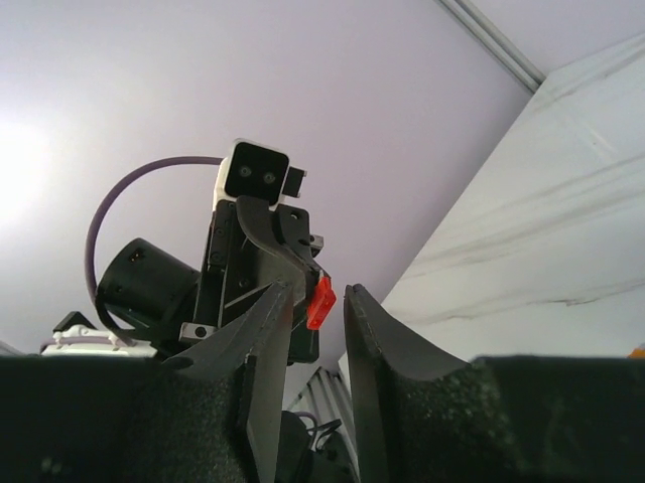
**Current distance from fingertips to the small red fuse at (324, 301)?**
Around 0.6 cm

